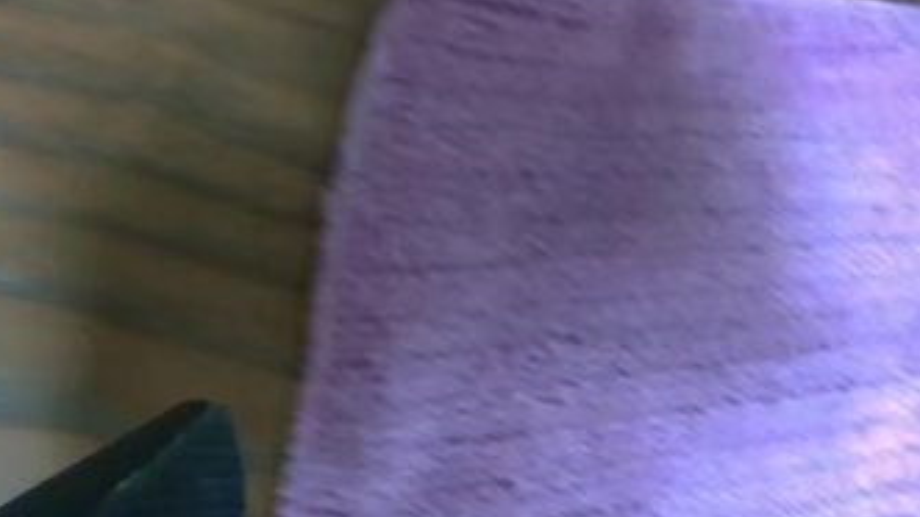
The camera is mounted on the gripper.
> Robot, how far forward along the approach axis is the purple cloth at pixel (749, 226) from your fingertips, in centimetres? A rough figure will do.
Approx. 9 centimetres.
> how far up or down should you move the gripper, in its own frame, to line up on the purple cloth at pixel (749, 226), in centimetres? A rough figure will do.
Down: 3 centimetres.
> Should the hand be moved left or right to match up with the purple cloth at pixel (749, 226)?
Right.
